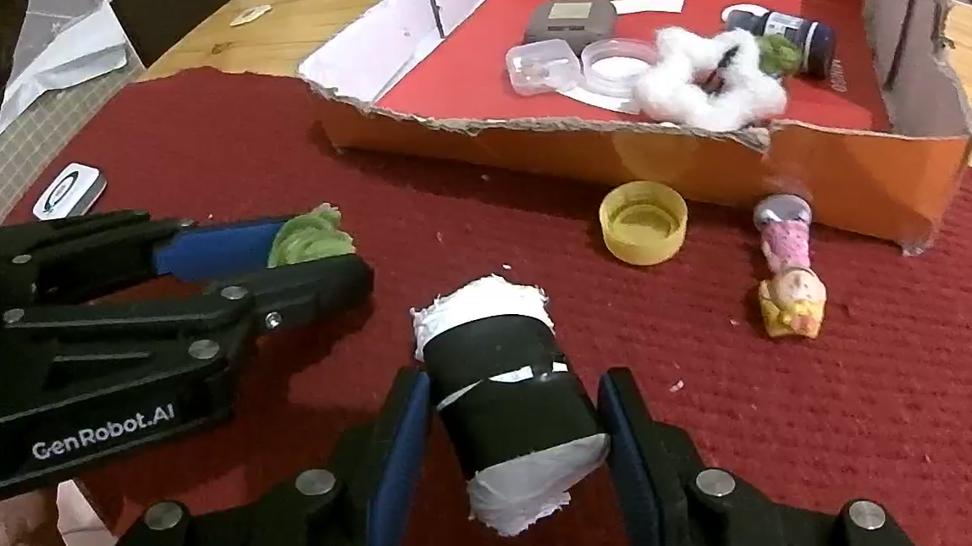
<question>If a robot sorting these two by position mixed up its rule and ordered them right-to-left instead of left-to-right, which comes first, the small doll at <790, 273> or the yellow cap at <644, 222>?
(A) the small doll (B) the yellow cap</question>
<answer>A</answer>
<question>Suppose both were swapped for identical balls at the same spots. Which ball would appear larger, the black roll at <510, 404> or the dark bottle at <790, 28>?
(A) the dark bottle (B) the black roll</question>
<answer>B</answer>
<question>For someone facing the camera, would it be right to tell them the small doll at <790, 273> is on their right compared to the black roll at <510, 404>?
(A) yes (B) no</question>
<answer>B</answer>
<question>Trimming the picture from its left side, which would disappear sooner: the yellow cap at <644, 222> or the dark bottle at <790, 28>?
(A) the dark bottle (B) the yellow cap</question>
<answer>B</answer>
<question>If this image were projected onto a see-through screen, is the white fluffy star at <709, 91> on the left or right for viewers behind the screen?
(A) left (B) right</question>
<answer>A</answer>
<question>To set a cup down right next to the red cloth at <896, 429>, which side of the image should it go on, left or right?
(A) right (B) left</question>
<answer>A</answer>
